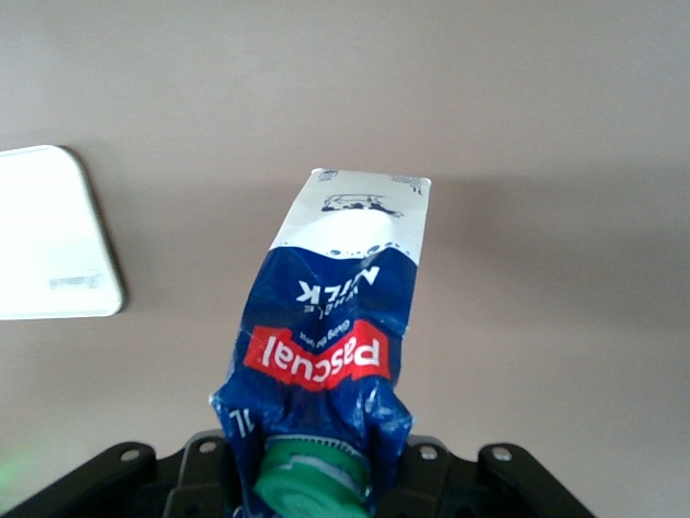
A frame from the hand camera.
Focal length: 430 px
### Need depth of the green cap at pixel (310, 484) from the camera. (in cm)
10.9 centimetres or so.

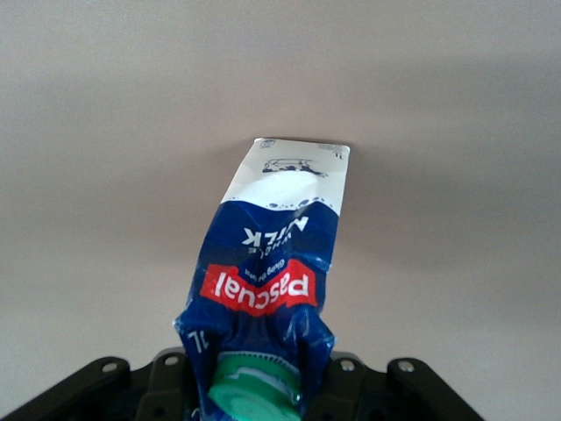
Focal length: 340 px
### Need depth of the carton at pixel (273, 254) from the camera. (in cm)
14.5 centimetres or so.

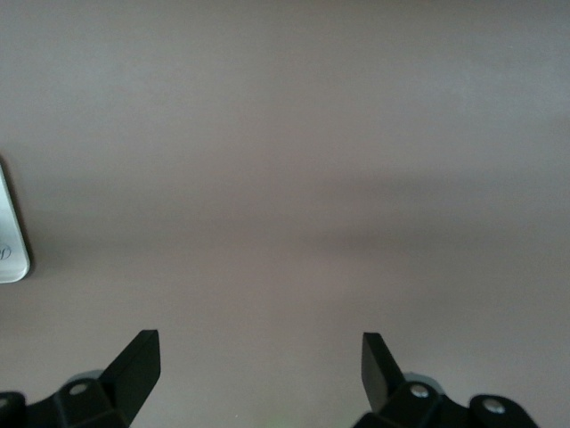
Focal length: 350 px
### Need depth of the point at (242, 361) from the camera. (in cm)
62.8 centimetres or so.

